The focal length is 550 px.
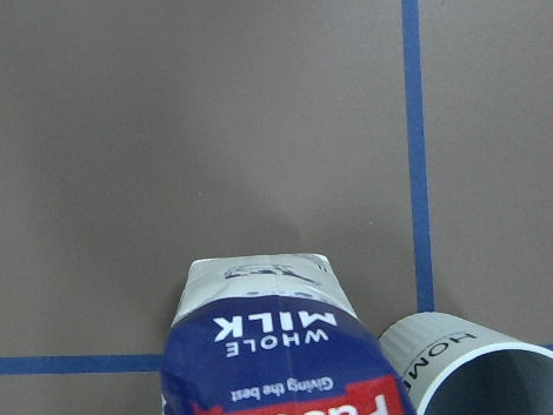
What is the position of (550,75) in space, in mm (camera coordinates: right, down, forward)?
(168, -81, 344)

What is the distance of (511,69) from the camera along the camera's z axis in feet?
1.12

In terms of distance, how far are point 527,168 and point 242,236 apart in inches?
7.01

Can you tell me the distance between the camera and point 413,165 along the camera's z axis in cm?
33.6

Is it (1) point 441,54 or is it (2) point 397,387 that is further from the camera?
(1) point 441,54

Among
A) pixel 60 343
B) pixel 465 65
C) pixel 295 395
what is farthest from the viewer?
pixel 465 65

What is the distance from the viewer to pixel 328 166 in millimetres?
332

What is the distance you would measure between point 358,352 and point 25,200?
0.779 feet

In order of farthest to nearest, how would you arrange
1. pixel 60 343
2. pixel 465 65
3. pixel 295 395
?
pixel 465 65, pixel 60 343, pixel 295 395

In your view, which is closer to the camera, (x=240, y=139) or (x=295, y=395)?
(x=295, y=395)

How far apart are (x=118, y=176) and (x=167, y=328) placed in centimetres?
9.5

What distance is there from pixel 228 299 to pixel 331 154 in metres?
0.16

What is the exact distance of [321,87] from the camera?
0.33 meters

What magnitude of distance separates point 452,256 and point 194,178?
0.532 feet

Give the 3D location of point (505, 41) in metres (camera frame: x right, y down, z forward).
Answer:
(0.141, -0.102, 0.342)

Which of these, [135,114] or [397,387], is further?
[135,114]

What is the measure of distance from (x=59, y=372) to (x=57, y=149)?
0.432 feet

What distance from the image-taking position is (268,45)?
0.33 metres

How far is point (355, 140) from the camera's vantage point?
1.095 feet

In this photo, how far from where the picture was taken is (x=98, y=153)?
323mm

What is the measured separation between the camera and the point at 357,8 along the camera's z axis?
1.101 ft

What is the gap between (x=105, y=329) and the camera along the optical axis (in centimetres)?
32.1

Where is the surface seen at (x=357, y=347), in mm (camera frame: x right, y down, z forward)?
(24, 42, 166)
